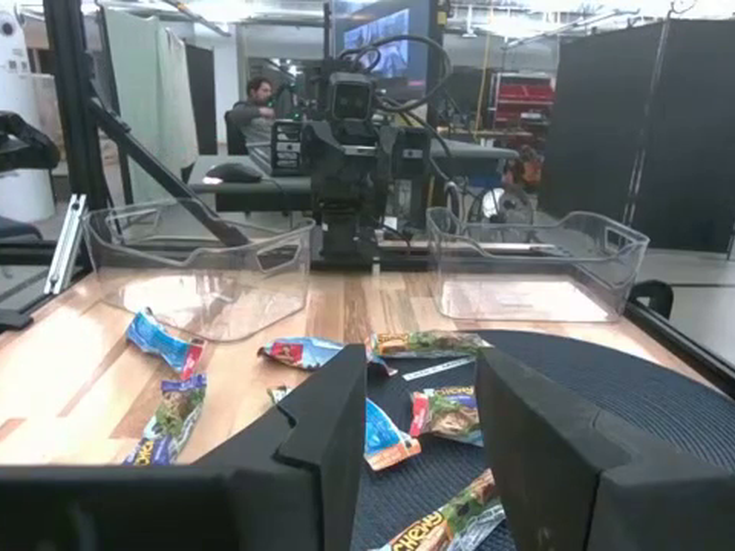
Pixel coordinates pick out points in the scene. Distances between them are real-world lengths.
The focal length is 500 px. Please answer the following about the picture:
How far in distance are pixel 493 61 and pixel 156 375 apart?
497.1 centimetres

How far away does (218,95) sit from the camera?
475.3 centimetres

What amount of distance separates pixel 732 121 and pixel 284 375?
4.413 metres

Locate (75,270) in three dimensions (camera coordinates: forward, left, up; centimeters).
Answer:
(70.6, 41.2, 0.7)

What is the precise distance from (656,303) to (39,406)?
0.699 meters

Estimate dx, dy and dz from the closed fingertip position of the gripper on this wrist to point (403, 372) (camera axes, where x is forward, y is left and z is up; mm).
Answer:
(371, -22, -74)

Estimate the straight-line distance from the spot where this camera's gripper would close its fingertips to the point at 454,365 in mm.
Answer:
399

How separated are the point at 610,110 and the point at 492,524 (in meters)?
4.475

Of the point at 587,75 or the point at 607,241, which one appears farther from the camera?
the point at 587,75

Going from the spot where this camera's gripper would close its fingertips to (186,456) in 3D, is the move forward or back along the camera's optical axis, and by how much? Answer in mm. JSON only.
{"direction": "forward", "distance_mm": 253}

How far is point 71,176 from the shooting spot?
27.44 inches

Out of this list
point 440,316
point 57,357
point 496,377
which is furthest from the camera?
point 440,316

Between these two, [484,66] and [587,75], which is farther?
[484,66]

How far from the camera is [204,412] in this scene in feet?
1.356

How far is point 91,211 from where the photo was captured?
71.3 centimetres

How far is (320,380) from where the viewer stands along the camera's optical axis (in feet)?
0.282

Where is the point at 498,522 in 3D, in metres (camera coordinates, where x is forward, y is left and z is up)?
(0.298, -0.079, -0.150)

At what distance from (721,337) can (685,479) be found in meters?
3.127

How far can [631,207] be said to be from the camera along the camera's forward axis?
13.102 feet

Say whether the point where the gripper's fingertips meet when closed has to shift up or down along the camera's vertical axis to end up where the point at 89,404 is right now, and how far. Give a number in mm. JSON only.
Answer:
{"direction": "down", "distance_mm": 89}

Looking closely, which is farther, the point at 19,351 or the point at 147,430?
the point at 19,351

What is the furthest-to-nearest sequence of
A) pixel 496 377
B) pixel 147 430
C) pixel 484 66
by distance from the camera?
1. pixel 484 66
2. pixel 147 430
3. pixel 496 377

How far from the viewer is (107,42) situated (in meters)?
3.695

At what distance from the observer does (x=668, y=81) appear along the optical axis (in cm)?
363.5

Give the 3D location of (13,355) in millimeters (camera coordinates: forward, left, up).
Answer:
(492, 349, -79)

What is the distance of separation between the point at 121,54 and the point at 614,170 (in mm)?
4034

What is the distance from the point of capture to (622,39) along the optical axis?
3852 mm
